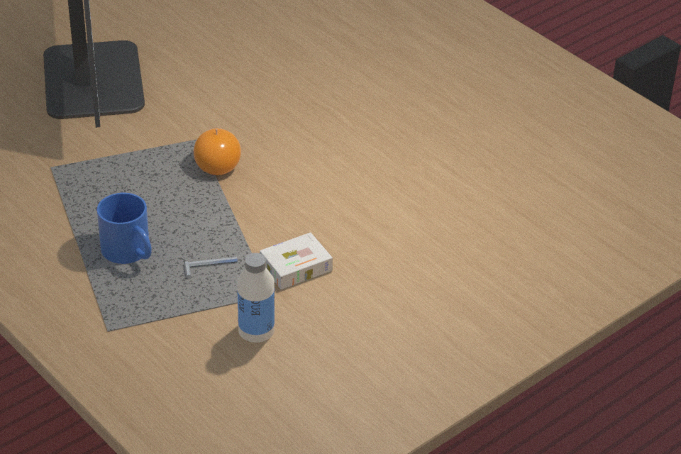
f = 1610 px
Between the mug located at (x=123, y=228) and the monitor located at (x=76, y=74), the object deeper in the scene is the monitor.
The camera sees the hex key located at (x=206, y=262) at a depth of 2.5m.
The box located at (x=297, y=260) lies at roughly 2.5m from the camera.
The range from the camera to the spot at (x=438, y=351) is 2.4m.
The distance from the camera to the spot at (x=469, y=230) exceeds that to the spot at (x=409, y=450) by 0.4m.
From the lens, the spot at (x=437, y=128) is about 2.8m away.
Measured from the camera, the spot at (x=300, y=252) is 2.5m away.
